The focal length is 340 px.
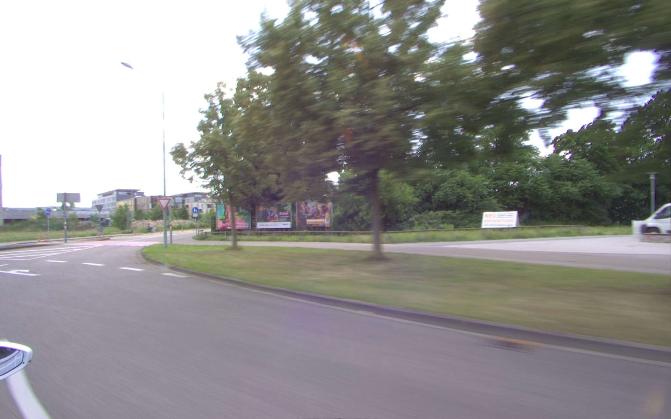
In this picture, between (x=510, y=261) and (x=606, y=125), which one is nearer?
(x=606, y=125)

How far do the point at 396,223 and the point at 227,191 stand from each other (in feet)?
65.6

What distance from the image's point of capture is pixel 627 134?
7.95 metres

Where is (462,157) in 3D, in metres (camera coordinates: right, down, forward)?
(4.01, -1.77, 10.89)

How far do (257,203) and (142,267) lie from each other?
23.9 metres

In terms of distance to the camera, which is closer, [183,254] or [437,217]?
[183,254]

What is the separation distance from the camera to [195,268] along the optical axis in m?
10.6

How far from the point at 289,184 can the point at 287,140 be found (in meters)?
2.45

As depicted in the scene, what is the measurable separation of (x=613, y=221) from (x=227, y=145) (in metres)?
48.5

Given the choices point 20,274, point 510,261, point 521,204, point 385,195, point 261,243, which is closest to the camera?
point 20,274

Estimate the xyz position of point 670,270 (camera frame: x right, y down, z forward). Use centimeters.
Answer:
(997, 156, 1024)

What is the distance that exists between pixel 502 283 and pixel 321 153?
19.1ft

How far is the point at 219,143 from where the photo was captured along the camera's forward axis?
647 inches

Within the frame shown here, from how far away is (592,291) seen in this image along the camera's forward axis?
7.81 metres

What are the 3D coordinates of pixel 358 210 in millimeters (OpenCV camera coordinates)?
(2135, -504, 33388)

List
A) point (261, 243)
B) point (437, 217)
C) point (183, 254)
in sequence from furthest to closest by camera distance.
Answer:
point (437, 217), point (261, 243), point (183, 254)

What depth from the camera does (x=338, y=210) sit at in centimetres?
3071

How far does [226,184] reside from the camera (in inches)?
690

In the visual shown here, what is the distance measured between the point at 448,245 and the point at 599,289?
11373 mm

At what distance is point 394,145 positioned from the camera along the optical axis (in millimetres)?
9021

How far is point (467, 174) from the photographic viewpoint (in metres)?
38.8

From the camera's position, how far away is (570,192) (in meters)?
38.0
